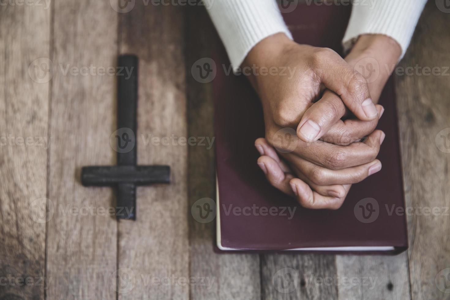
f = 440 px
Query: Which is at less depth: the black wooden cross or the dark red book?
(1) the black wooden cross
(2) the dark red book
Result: 2
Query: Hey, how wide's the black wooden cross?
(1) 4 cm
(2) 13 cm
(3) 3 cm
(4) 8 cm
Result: 4
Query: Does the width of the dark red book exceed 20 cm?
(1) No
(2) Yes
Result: 1
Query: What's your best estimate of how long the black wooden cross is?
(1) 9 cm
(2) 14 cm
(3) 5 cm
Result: 2
